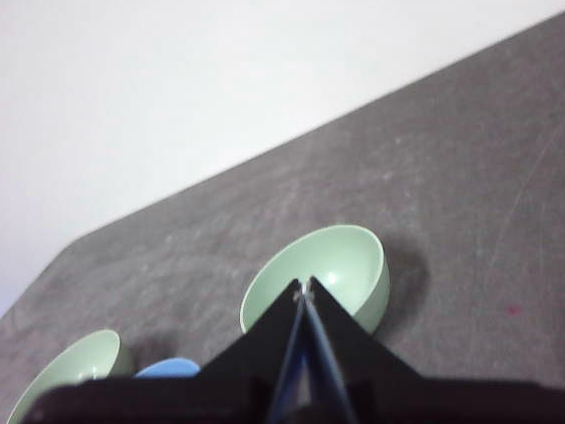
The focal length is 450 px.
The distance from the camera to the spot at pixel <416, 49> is 69.4 cm.
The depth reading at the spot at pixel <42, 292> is 92.5 cm.
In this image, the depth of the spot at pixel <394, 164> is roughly 55.8 cm.
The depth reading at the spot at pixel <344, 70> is 73.3 cm.
